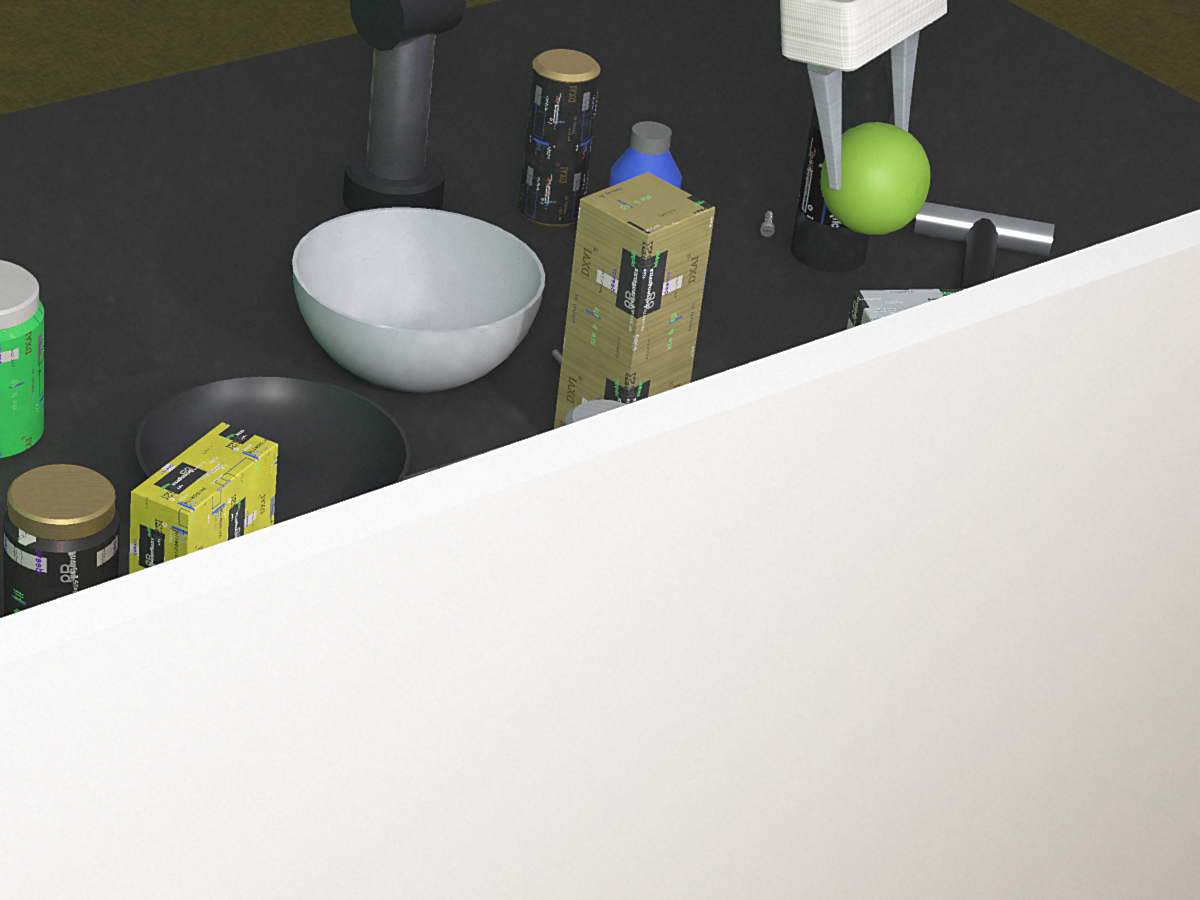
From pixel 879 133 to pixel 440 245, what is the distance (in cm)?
37.8

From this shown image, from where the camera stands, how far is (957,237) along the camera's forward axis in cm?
231.9

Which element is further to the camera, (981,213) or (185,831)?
(981,213)

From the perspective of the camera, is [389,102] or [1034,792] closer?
[1034,792]

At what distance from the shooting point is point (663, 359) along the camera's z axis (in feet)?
6.40

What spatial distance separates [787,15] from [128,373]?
1.770 feet

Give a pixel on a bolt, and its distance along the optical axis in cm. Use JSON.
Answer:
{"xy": [767, 225], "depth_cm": 229.6}

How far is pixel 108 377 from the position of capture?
2.02 metres

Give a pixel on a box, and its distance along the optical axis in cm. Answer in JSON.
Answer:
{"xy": [634, 293], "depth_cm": 189.9}

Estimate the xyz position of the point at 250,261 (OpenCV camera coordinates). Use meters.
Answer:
(-0.265, -0.143, 2.182)

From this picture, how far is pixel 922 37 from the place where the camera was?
266.3 cm

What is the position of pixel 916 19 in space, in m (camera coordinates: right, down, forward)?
(0.206, -0.280, 1.870)

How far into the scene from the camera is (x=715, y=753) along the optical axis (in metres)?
1.10

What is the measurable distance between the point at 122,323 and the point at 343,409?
21.2 centimetres

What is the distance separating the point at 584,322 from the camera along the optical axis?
6.376 feet

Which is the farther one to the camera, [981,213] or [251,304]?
[981,213]

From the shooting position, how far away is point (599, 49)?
2.57 meters

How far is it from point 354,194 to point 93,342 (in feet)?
0.94

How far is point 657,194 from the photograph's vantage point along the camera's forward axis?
1.92m
